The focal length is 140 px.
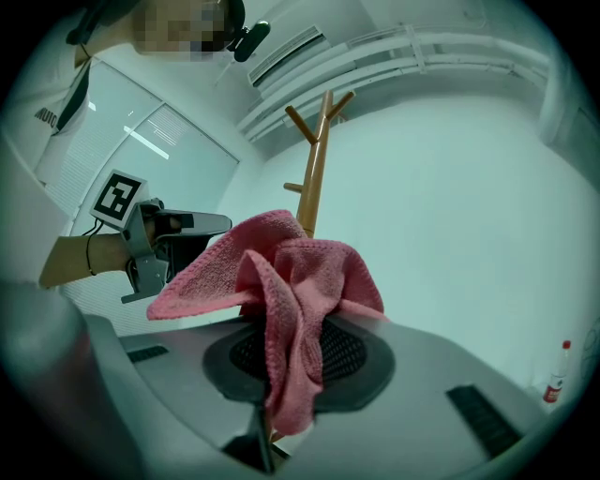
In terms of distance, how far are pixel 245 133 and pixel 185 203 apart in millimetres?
1041

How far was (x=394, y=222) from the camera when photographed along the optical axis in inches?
22.10

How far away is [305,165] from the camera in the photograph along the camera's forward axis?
110.0 centimetres

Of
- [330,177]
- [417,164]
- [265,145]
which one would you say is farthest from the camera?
[265,145]

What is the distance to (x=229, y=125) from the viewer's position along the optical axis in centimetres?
119.5

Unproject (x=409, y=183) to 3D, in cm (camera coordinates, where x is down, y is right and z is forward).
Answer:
(-27.4, 52.1, 56.8)

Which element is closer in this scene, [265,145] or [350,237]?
[350,237]

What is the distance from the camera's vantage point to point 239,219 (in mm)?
1410

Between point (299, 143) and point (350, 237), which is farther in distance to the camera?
point (299, 143)

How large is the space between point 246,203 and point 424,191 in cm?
150.7

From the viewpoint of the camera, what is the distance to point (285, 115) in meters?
1.12

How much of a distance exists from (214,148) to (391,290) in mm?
1762

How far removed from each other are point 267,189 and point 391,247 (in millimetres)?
1148

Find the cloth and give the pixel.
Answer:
[292, 282]

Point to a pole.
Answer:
(313,193)

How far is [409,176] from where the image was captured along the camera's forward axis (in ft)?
1.89

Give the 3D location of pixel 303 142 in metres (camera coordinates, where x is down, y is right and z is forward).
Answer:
(-1.012, 0.011, 1.303)

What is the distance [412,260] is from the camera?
46.9 centimetres

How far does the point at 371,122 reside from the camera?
2.796 feet
